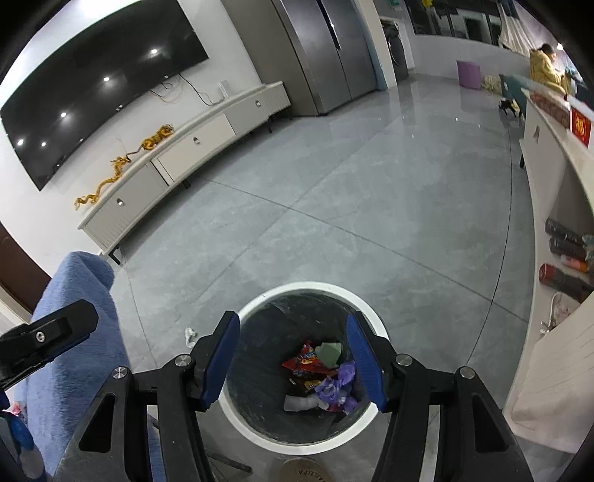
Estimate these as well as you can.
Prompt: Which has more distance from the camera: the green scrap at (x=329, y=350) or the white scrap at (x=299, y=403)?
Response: the green scrap

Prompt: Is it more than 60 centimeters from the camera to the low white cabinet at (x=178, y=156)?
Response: yes

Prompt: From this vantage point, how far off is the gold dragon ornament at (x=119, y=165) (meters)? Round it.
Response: approximately 1.11 meters

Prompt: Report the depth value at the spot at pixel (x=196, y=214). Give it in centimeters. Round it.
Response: approximately 118 centimeters

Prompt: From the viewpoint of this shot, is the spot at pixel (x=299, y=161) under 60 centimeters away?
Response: no

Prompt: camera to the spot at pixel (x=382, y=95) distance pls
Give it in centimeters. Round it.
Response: approximately 163 centimeters

